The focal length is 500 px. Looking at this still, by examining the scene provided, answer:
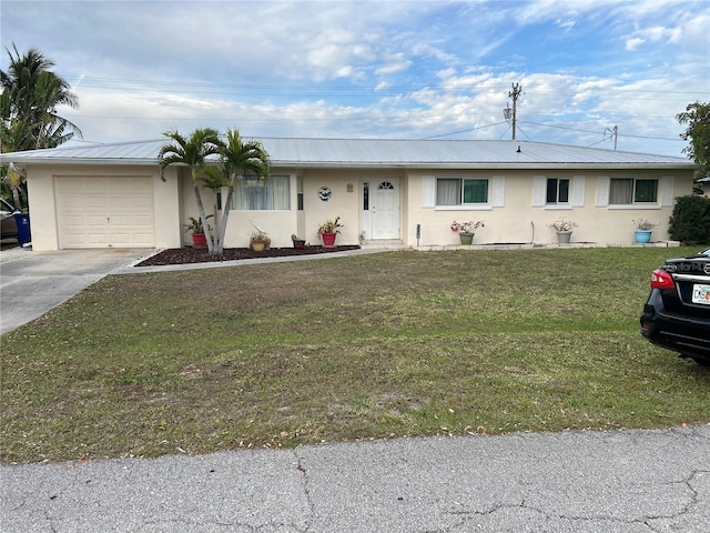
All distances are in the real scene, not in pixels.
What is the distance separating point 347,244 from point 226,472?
45.2ft

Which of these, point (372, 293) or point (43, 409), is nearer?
point (43, 409)

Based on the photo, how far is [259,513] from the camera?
103 inches

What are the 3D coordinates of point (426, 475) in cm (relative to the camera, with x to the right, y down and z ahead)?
(42, 124, 295)

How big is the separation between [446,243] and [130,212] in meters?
9.99

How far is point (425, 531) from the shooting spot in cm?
246

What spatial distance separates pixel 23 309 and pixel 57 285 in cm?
186

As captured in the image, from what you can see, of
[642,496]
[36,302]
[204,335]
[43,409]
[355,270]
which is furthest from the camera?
[355,270]

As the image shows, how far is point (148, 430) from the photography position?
3.55 m

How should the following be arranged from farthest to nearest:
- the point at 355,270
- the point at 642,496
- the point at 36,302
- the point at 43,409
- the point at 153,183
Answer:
the point at 153,183 > the point at 355,270 > the point at 36,302 > the point at 43,409 > the point at 642,496

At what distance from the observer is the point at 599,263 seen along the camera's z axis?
1214 centimetres

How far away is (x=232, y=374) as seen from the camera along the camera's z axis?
4703mm

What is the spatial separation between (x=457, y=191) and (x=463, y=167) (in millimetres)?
1029

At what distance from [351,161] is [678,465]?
13.1 meters

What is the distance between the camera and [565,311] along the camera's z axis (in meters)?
7.45

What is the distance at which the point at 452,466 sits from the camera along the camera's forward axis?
10.00ft

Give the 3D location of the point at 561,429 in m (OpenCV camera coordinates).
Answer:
(1.46, 1.15, 3.52)

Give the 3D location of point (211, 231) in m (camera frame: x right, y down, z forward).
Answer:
(-4.46, -1.09, 15.47)

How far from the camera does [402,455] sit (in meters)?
3.18

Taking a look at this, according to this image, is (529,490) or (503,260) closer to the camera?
(529,490)

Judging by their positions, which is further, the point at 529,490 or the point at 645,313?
the point at 645,313

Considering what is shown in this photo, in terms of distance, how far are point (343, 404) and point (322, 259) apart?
942 cm

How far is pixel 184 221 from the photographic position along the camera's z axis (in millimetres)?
15930
